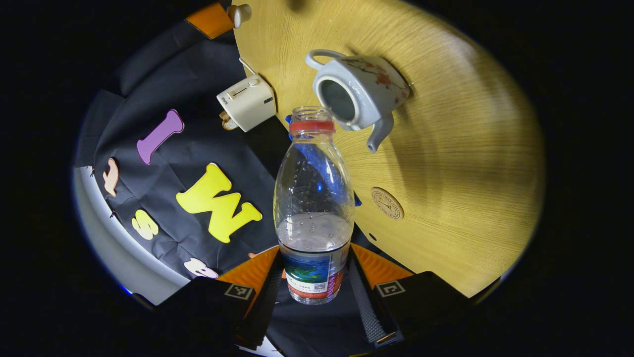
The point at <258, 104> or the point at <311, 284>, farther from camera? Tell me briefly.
Looks like the point at <258, 104>.

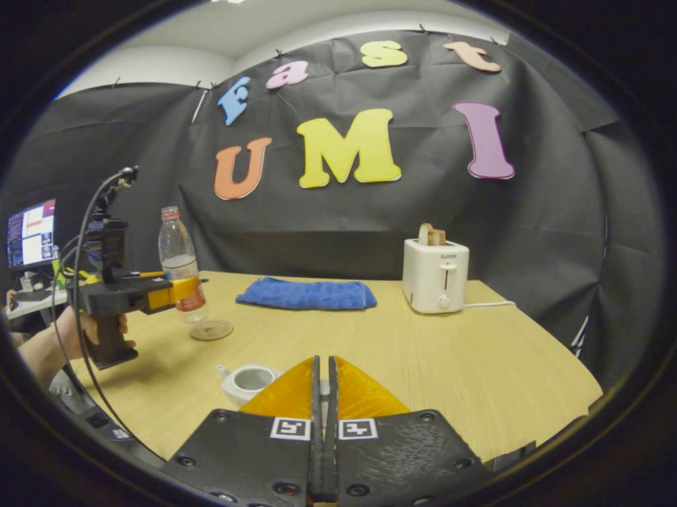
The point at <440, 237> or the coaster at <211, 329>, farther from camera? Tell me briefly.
Looks like the point at <440, 237>.

